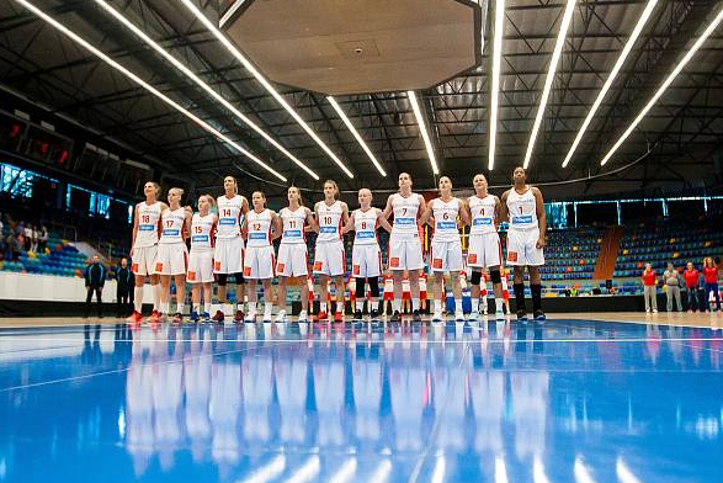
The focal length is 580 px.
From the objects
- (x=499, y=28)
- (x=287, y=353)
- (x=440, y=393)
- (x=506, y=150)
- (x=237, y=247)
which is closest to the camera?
(x=440, y=393)

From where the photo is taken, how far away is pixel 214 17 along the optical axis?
41.5 ft

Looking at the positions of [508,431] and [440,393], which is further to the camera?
[440,393]

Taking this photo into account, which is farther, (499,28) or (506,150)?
(506,150)

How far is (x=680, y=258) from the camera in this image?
25386 mm

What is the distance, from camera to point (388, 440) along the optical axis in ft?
3.03

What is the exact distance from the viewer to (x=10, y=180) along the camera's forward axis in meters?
21.6

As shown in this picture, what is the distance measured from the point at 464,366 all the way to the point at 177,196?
5703 mm

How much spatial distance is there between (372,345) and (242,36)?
234 inches

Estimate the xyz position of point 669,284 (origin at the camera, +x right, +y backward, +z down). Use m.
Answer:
(7.97, -14.91, 1.10)

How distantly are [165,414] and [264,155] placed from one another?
23.8m

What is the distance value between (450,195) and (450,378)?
545 cm

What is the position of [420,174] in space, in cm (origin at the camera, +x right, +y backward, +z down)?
(289, -2828, -327)

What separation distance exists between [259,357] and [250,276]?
15.9ft

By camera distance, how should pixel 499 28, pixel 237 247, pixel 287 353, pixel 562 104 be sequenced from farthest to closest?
1. pixel 562 104
2. pixel 499 28
3. pixel 237 247
4. pixel 287 353

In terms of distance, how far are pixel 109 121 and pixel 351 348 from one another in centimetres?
2096

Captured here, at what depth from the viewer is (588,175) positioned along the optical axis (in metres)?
27.2

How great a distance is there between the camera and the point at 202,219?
24.5 ft

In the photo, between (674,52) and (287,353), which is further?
(674,52)

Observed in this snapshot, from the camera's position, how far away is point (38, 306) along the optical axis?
14273mm

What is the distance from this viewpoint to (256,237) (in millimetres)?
7287

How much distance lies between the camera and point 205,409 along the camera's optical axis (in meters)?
1.21

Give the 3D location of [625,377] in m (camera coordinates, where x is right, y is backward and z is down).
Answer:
(0.77, -1.68, 0.39)
